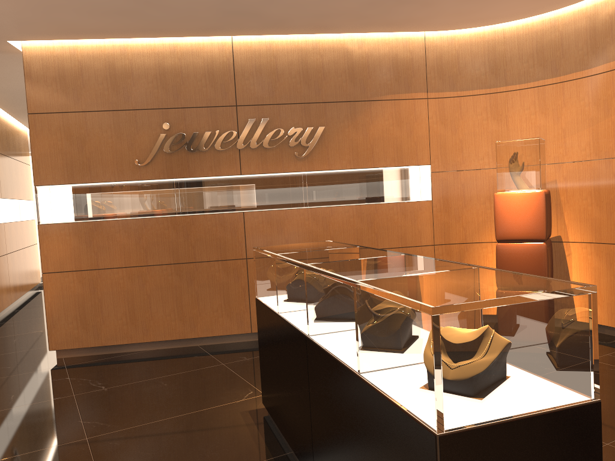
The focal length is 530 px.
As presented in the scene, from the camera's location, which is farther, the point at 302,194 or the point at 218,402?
the point at 302,194

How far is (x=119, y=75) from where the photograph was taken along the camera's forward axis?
5595 mm

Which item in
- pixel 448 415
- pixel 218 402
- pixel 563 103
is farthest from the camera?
pixel 563 103

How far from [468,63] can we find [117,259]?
4.42m

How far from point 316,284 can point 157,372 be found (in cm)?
309

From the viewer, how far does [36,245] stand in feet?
36.9

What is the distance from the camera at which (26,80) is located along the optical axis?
5.49 meters

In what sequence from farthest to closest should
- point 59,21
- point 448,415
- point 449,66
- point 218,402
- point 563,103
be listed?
point 449,66
point 563,103
point 59,21
point 218,402
point 448,415

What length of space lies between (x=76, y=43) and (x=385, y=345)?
5.12m

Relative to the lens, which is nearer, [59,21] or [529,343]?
[529,343]

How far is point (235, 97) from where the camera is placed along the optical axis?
576 cm

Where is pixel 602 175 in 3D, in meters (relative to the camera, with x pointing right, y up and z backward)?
(2.91, 0.54, -5.25)

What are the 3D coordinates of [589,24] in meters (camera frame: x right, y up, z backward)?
(2.78, 2.03, -5.24)

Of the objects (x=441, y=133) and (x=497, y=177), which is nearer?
(x=497, y=177)

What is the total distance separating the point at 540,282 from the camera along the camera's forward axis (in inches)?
71.3

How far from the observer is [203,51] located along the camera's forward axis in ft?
18.6

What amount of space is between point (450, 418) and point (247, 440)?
2.25 metres

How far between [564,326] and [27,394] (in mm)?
4536

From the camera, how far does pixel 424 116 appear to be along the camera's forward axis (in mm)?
6018

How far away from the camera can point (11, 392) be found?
4696mm

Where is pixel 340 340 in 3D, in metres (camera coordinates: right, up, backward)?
(0.14, -0.47, -2.26)

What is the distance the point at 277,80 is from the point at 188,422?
3.64 metres

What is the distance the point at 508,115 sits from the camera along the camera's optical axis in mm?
5871
